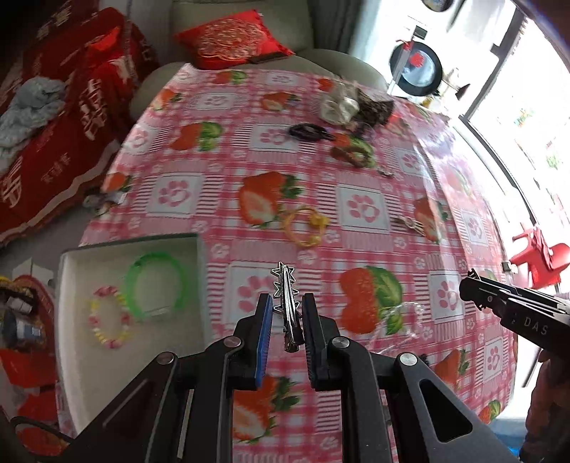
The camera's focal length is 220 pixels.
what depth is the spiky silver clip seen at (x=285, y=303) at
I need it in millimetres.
Estimated at 126 mm.
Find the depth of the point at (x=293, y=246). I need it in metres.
It's roughly 0.248 m from the lens.
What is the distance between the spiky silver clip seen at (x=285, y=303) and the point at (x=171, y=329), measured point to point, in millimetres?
approx 143 mm
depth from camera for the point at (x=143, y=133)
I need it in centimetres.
The point at (x=143, y=133) sits about 30.4 cm away.
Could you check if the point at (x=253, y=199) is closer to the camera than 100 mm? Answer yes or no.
No
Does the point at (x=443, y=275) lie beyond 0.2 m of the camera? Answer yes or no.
Yes
